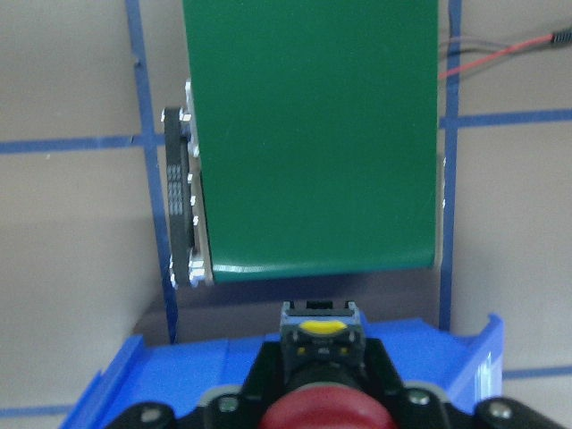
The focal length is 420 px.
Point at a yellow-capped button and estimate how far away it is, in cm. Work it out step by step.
Position in the image: (315, 326)
Edges: (300, 327), (346, 327)
Size in the image = 346 - 300 = 46 px
Physical size ~ 1.6 cm
Distance = focal length * physical size / size in the image = 420 * 1.6 / 46 = 14.6 cm
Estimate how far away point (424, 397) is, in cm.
11.2
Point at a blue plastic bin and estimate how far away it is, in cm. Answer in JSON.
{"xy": [170, 374], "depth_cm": 31.2}
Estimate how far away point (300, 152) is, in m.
0.26
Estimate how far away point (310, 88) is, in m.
0.25
